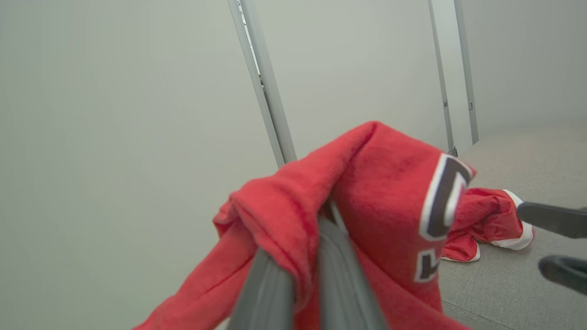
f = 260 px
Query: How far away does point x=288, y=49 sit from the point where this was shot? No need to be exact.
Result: 78 cm
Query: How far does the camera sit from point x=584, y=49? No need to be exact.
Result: 78 cm
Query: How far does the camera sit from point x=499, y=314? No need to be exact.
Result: 32 cm
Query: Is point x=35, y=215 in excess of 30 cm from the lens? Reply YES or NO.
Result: YES
